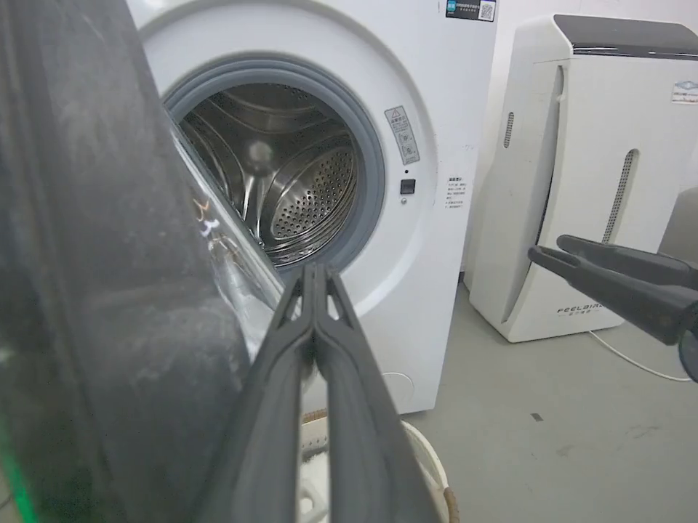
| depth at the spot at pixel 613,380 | 83.4 centimetres |
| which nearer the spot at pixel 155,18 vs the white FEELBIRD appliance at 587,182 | the spot at pixel 155,18 |
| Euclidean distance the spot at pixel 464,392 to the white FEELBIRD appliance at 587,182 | 51.2 centimetres |
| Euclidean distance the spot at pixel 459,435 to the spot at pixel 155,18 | 81.5 centimetres |
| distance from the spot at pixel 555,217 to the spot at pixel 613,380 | 40.6 centimetres |
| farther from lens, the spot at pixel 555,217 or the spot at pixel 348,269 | the spot at pixel 555,217 |
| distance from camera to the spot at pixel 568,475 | 63.1 centimetres |
